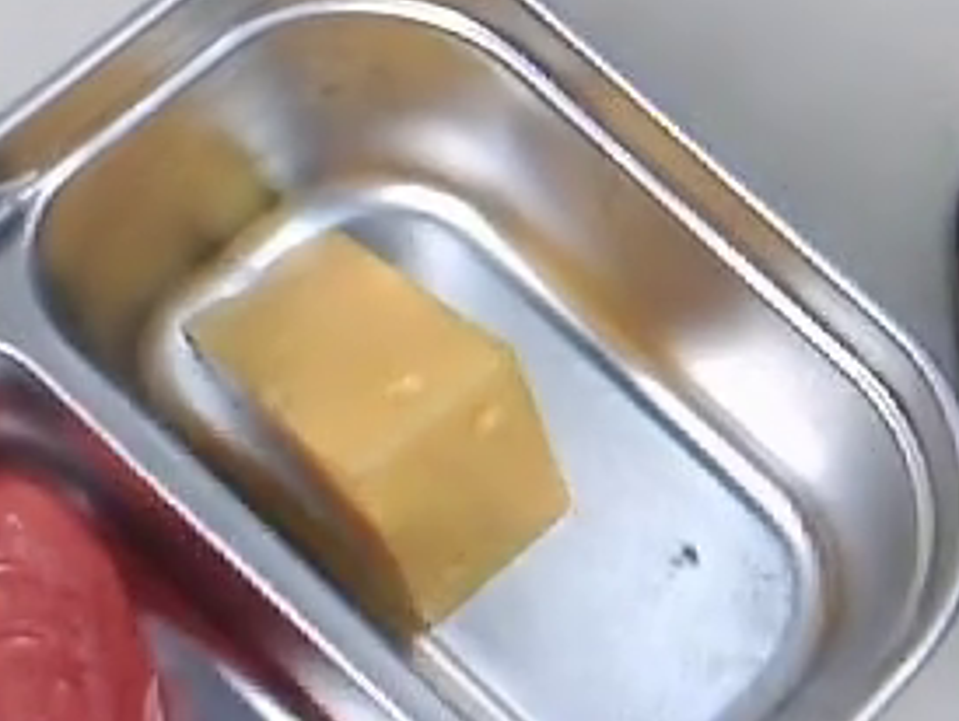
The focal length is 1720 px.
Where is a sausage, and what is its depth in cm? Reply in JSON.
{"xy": [40, 610], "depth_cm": 26.6}
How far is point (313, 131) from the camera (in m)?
0.289
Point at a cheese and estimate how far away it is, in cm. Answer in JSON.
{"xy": [404, 414], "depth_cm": 25.9}
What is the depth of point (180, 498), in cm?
24.7
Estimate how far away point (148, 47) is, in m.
0.251
